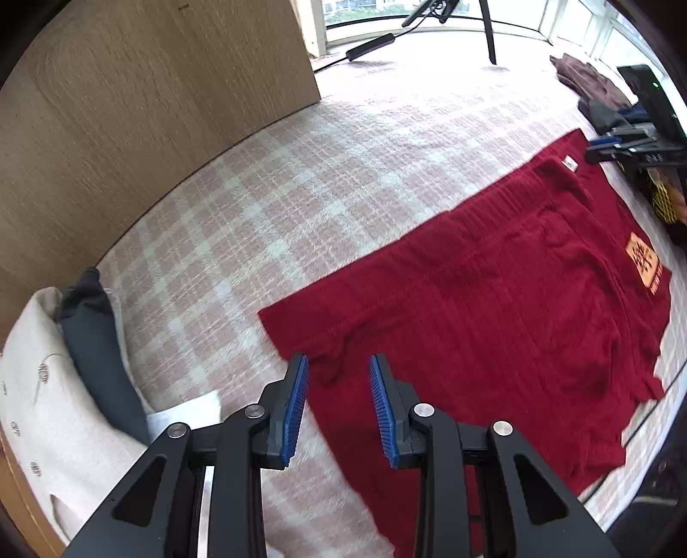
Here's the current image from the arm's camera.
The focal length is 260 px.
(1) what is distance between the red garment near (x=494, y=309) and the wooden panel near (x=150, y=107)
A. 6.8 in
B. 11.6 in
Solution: B.
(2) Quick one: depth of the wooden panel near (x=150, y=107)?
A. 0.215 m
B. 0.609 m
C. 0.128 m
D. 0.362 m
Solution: C.
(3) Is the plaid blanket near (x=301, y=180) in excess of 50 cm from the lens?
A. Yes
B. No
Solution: B.
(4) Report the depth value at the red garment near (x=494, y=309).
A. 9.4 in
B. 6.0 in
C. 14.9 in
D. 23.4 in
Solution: B.
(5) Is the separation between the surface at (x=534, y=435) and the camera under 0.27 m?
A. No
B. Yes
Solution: B.
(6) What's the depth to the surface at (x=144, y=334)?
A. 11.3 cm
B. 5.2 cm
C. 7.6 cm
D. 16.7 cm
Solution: D.
